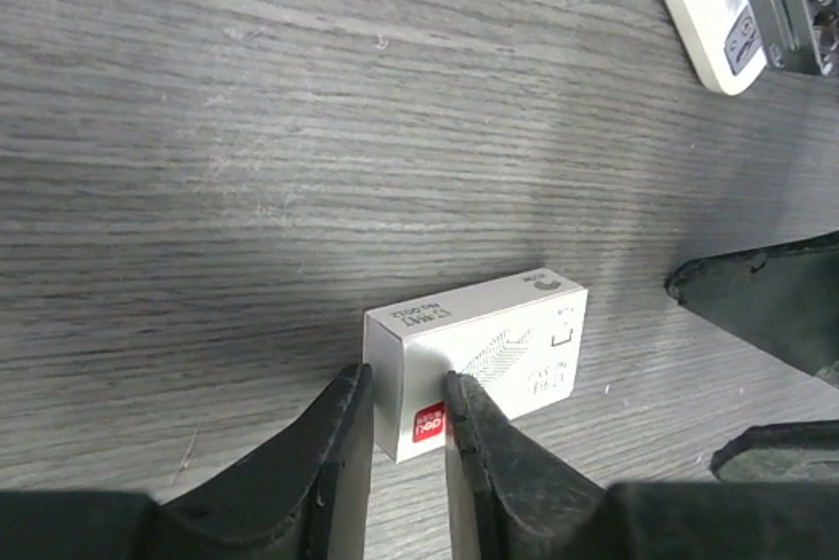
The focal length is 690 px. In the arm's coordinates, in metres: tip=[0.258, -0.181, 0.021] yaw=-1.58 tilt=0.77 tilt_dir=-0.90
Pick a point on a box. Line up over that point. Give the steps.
Box: at (494, 331)
Going straight down, the gripper lands at: (402, 382)
Offset right in the image ≈ 0.020 m
Offset up in the image ≈ 0.008 m
Image right, in the arm's axes = (cos(yaw), sin(yaw)) = (cos(-1.58), sin(-1.58)) = (-0.009, -1.000)
Image up, in the arm's axes = (-sin(yaw), cos(yaw)) = (1.000, -0.009)
Move = offset right * image right + offset up * image up = 0.020 * (-0.009, -1.000) + 0.008 * (1.000, -0.009) = (0.008, -0.020) m
Goal = tip + move = (0.258, -0.181) + (0.008, -0.020) = (0.266, -0.201) m
Distance to move = sqrt(0.008^2 + (-0.020)^2) = 0.022 m
Lined up before the move (within 0.02 m)? 0.022 >= 0.02, so no
